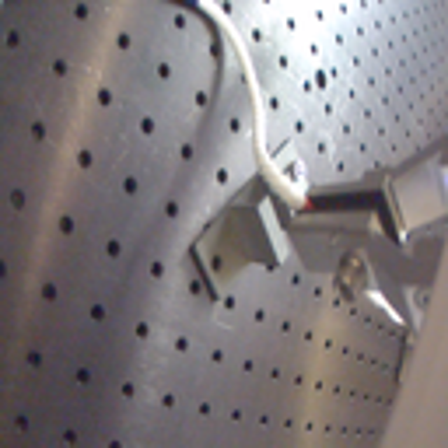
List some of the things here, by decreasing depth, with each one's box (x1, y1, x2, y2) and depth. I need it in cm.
metal bracket: [192, 140, 298, 298], 19.7 cm
metal block: [231, 196, 287, 266], 19.2 cm

